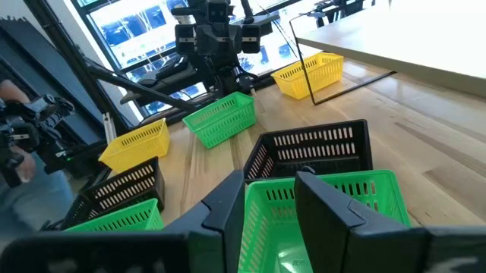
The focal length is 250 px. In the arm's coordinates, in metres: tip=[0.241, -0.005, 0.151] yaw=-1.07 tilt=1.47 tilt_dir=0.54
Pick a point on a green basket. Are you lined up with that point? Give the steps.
Green basket: pixel (285, 227)
Going straight down, the gripper lands: below the image
Gap right in the image ~ -0.022 m
Gap up in the image ~ 0.124 m
Image right, in the arm's axes = (cos(yaw), sin(yaw)) = (cos(-1.07), sin(-1.07)) = (0.480, -0.877)
Image up, in the arm's axes = (-sin(yaw), cos(yaw)) = (0.877, 0.480)
Move = gap right * image right + gap up * image up = -0.022 * (0.480, -0.877) + 0.124 * (0.877, 0.480) = (0.098, 0.079) m
Target = tip + move = (0.241, -0.005) + (0.098, 0.079) = (0.339, 0.074) m
Length of the move = sqrt(0.098**2 + 0.079**2) = 0.126 m
Lined up (within 0.02 m)? 0.126 >= 0.02, so no
